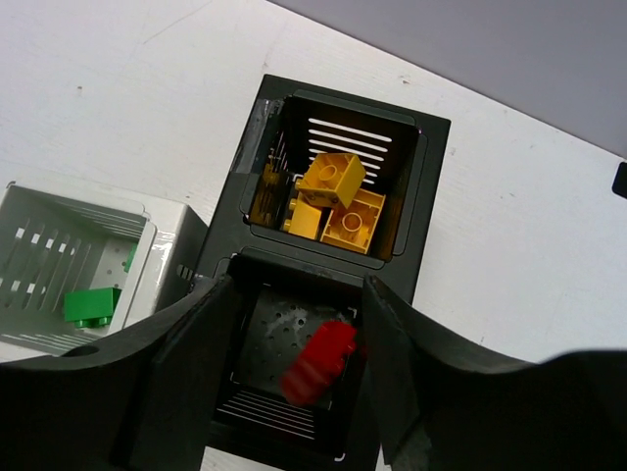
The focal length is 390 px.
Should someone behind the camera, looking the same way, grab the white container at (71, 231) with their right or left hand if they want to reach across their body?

Right

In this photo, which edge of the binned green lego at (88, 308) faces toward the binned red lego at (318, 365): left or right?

Right

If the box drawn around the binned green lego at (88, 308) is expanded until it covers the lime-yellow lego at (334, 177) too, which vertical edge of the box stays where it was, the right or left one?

Left

